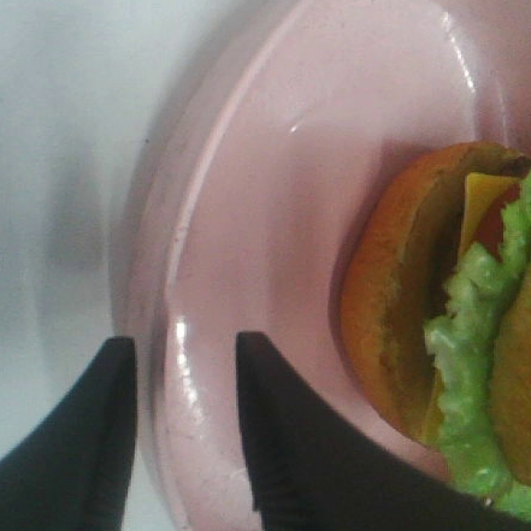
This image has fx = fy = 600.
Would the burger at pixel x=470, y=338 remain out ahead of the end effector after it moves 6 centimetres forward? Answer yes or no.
No
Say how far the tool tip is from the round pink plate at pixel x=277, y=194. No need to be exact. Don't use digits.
Seven centimetres
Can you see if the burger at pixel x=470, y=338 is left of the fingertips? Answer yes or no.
No
